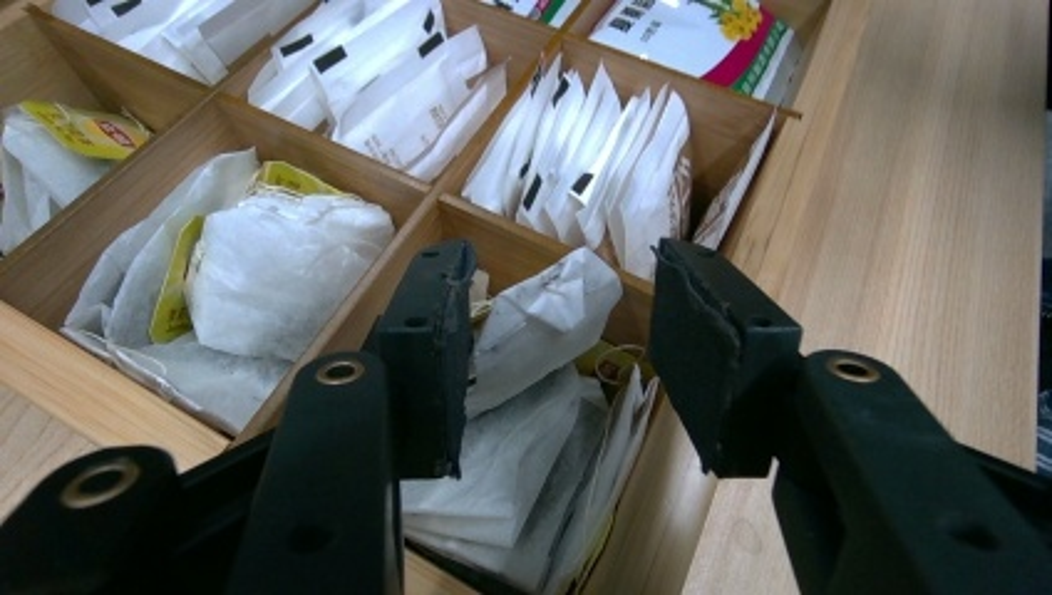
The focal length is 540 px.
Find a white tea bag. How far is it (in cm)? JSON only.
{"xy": [291, 249], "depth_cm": 12.5}
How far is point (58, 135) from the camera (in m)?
0.147
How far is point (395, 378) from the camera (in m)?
0.074
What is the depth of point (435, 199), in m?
0.127
